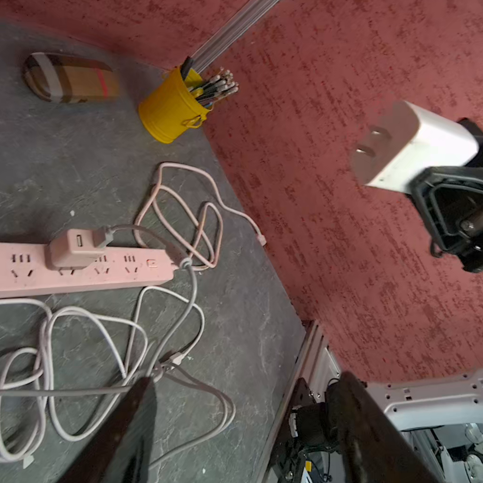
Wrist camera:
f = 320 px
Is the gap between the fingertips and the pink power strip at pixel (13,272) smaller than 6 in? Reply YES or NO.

NO

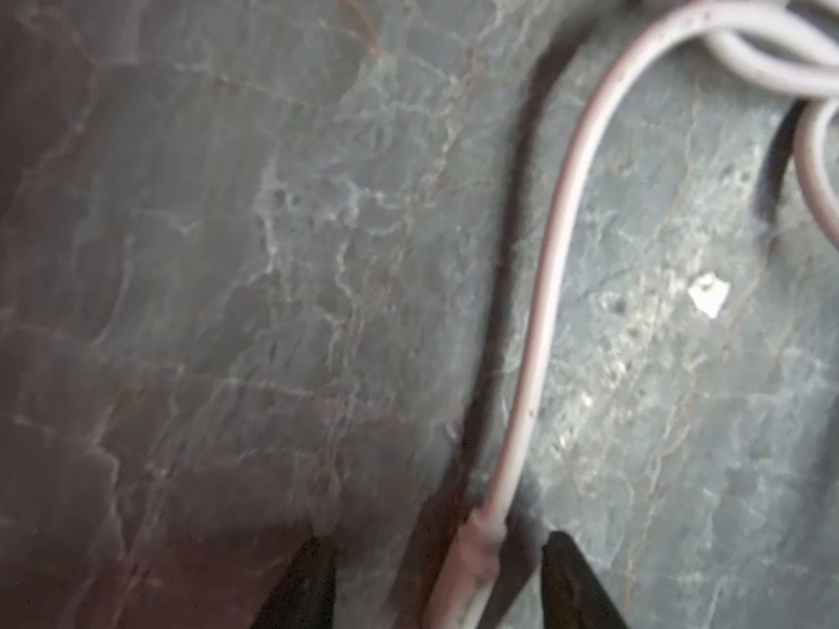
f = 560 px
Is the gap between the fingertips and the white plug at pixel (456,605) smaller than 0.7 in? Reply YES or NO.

YES

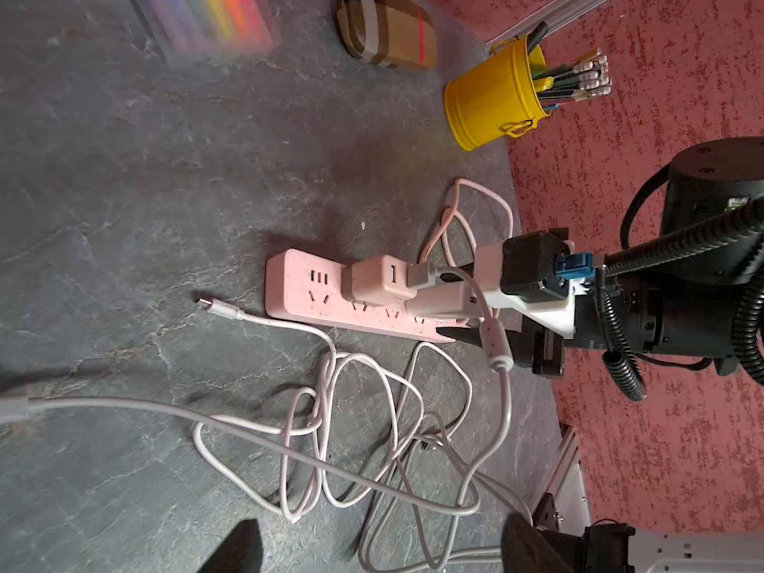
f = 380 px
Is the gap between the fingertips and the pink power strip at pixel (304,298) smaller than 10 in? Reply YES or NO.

YES

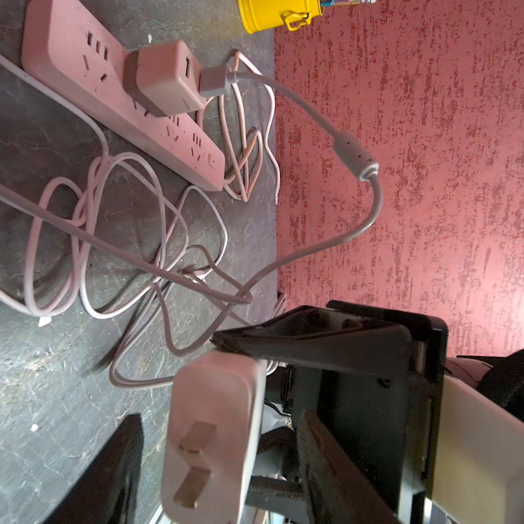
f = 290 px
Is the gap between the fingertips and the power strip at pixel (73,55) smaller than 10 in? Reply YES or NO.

YES

